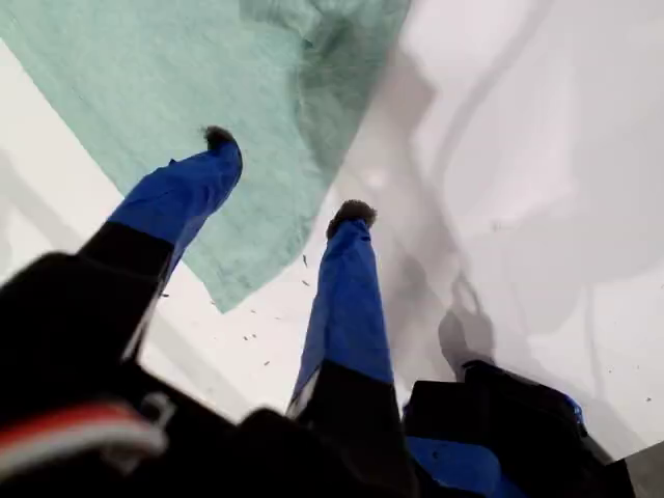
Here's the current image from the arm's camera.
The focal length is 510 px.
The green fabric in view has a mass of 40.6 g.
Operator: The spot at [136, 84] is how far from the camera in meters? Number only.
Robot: 0.320
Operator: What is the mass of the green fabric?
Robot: The mass of the green fabric is 40.6 g.
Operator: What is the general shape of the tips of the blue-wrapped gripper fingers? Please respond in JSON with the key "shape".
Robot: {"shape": "rounded"}
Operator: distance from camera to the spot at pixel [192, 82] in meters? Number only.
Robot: 0.307
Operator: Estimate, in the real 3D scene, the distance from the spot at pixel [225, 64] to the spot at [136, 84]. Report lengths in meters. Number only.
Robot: 0.065
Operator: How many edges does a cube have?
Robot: Twelve edges
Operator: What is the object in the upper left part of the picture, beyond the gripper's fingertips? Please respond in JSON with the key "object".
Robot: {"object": "a pale green piece of fabric"}
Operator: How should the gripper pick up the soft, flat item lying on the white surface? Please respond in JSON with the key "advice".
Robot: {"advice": "Pinch a raised fold or an edge gently between the fingertips, then lift slowly."}
